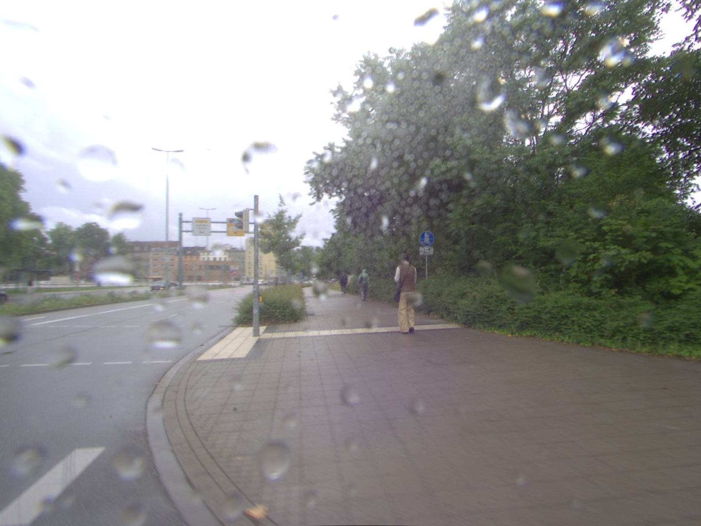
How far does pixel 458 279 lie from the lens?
1496 cm

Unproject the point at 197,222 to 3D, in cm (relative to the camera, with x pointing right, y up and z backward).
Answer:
(-1526, 393, -4352)

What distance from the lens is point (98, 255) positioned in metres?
75.6

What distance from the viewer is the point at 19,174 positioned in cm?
5502

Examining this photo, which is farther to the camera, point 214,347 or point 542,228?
point 542,228

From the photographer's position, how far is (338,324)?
13091mm

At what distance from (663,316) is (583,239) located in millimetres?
2685

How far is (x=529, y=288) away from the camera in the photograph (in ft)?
33.4

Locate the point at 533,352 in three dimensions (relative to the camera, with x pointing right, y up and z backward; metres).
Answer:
(3.27, -1.53, -7.57)

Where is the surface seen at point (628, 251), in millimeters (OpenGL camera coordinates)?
(5347, 218, -8110)

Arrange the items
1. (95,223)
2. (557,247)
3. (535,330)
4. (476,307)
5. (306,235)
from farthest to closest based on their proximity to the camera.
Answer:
(95,223), (306,235), (476,307), (557,247), (535,330)

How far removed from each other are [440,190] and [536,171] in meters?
8.81

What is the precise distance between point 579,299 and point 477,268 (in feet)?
17.3

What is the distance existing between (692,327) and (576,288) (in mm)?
2162

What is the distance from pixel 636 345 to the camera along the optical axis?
24.2 ft

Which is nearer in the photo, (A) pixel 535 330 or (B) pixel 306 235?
(A) pixel 535 330

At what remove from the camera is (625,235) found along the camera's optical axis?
831 centimetres

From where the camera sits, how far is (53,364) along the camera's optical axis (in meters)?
7.52

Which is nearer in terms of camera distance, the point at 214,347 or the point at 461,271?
the point at 214,347

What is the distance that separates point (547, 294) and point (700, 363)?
11.4 feet

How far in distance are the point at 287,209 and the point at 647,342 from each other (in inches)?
769

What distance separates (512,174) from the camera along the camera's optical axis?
1340 cm

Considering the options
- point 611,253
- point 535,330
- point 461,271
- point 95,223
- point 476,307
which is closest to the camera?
point 611,253
